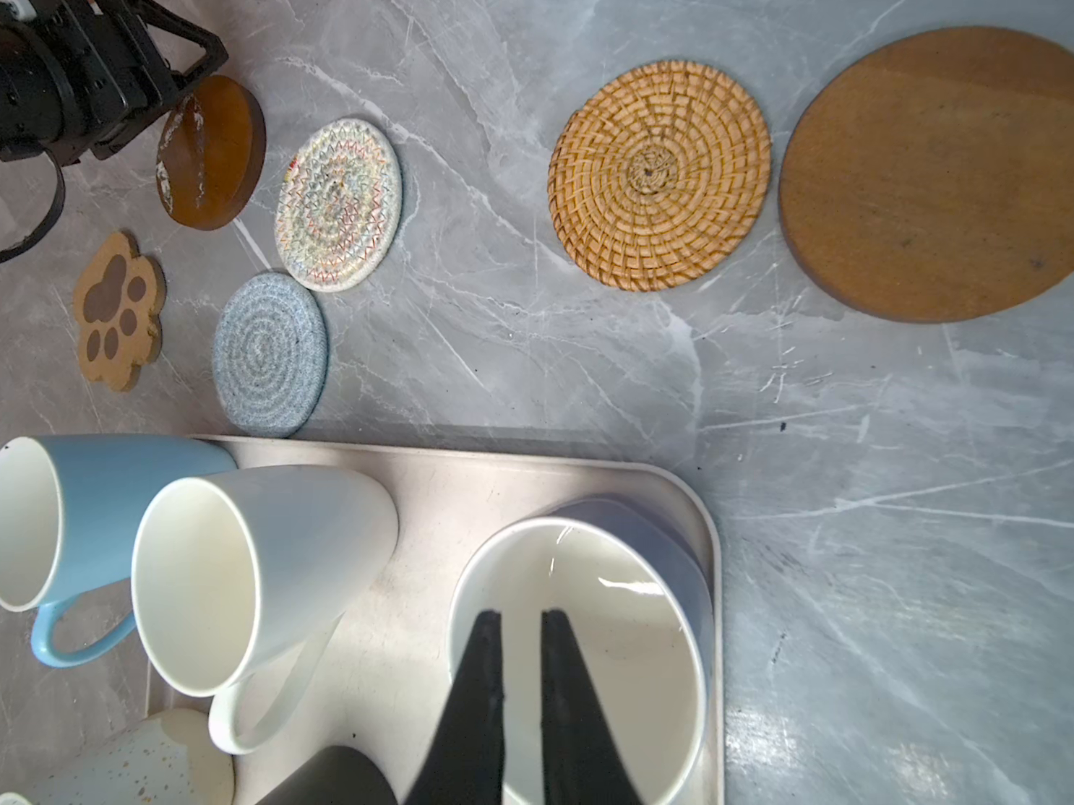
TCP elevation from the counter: 152 mm
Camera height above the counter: 242 mm
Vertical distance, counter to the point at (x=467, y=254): 0 mm
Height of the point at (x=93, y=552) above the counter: 91 mm
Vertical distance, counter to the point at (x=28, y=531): 90 mm
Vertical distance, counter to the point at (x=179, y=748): 33 mm
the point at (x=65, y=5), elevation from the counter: 112 mm
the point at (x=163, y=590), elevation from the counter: 95 mm
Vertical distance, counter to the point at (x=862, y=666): 0 mm
